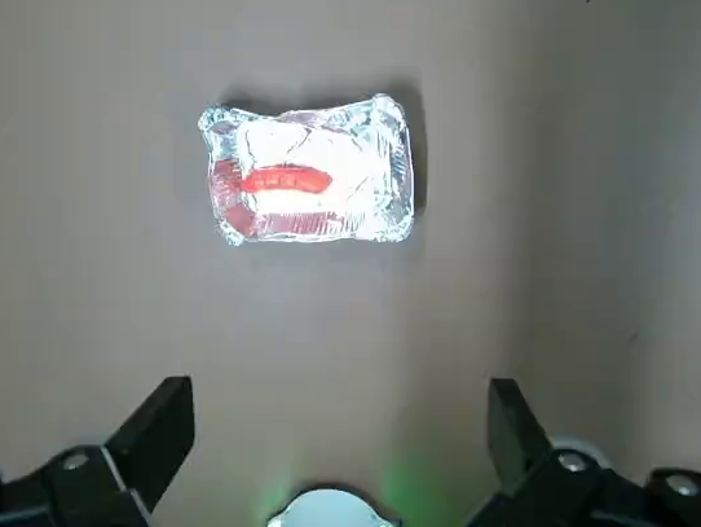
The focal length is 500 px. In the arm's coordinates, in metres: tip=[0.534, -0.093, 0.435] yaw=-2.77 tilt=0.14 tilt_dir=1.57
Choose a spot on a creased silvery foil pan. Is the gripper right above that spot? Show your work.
Creased silvery foil pan: pixel (361, 175)
Spot straight below the gripper: (389, 172)
Offset right in the picture ≈ -0.032 m
Offset up in the picture ≈ -0.005 m
Picture right, in the arm's axes = (cos(yaw), sin(yaw)) = (cos(-2.77), sin(-2.77)) = (-0.932, -0.363)
Picture up, in the arm's axes = (-sin(yaw), cos(yaw)) = (0.363, -0.932)
Move = offset right · picture right + offset up · picture up = -0.032 · (-0.932, -0.363) + (-0.005) · (0.363, -0.932) = (0.028, 0.016) m
New position = tip + move = (0.534, -0.093) + (0.028, 0.016) = (0.562, -0.077) m
Length of the move = √(0.028² + 0.016²) = 0.032 m
Lined up (within 0.02 m)? 0.032 ≥ 0.02, so no
